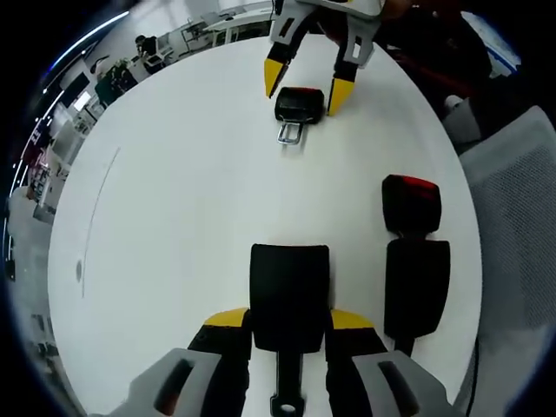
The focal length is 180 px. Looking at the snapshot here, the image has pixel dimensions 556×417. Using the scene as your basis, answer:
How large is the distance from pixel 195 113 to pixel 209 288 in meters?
0.236

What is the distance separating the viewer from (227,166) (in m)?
0.176

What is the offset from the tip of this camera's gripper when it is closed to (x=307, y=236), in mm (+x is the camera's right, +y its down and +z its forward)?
(14, -45, 34)

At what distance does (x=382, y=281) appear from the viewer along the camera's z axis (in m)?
0.133

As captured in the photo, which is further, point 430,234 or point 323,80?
point 323,80

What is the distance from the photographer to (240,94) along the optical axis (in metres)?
0.215

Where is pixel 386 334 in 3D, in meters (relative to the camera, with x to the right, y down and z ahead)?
(0.077, 0.088, 0.106)

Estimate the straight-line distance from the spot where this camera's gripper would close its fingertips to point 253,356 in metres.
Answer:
0.066

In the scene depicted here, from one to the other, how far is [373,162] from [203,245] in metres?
0.183

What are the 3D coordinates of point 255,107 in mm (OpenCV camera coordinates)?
(-39, -143, 201)

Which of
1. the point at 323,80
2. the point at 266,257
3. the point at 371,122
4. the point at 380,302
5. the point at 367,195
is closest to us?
the point at 266,257

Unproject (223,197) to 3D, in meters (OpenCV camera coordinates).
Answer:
(-0.059, -0.021, 0.166)

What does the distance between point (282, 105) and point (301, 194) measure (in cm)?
10.1

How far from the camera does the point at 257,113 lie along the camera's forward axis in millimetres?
197

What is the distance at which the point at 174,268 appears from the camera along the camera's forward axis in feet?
0.493

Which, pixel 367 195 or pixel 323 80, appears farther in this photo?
pixel 323 80

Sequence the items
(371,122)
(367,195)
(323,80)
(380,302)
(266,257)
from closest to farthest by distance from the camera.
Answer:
(266,257) → (380,302) → (367,195) → (371,122) → (323,80)

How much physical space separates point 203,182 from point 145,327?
0.179 meters

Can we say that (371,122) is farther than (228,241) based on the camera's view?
Yes

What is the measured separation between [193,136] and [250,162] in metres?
0.099

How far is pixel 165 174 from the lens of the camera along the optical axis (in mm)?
184

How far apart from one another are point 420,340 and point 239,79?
41.9 centimetres

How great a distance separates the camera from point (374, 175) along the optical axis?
0.160 metres

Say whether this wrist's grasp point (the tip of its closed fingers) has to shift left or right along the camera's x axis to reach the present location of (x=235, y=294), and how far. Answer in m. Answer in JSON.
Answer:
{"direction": "left", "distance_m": 0.045}

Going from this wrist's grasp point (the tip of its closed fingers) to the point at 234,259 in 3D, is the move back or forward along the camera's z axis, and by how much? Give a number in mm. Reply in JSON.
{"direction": "forward", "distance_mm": 33}

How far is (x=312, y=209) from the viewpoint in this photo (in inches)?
6.13

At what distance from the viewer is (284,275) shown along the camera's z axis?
100mm
